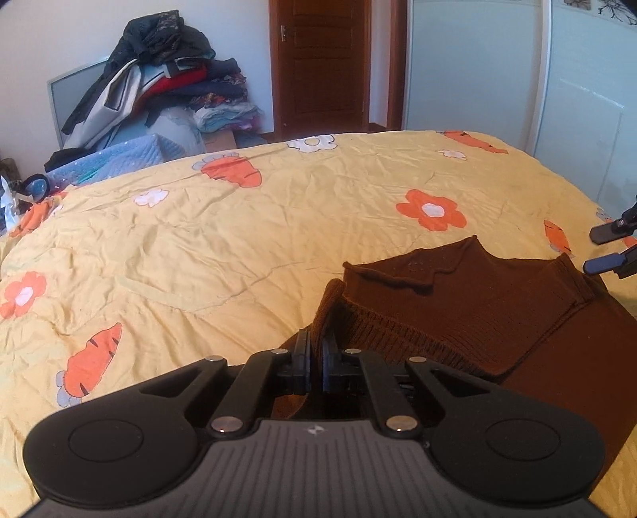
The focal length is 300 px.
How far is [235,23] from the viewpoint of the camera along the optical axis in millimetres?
1559

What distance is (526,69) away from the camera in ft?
2.075

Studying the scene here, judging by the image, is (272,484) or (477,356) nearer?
(272,484)

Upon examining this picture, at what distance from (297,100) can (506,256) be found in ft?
7.464

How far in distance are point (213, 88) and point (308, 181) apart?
1.584m

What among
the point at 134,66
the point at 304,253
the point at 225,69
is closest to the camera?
the point at 304,253

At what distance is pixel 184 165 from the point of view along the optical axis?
50.3cm

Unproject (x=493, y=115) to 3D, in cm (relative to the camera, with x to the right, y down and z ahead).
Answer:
(66.0, -55.3, 86.1)

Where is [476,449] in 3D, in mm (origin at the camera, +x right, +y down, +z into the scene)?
(33, 38, 46)

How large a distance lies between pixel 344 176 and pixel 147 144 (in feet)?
1.912

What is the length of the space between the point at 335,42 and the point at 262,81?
0.699m

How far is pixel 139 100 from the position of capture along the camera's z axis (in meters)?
1.258

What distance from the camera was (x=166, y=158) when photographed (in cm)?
71.1

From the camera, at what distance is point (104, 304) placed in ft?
0.780

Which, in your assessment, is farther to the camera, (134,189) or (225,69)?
(225,69)

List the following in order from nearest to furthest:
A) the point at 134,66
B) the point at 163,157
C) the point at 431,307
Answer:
the point at 431,307
the point at 163,157
the point at 134,66

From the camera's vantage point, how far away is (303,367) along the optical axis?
0.326 ft

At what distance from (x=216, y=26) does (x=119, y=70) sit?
0.834 meters

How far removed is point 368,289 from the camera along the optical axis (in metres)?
0.249

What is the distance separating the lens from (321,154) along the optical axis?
19.95 inches

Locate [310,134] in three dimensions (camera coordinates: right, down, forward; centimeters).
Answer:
(-4.1, -108.7, 232.6)

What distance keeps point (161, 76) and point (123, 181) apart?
1.269 meters

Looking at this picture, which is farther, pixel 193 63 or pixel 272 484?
pixel 193 63
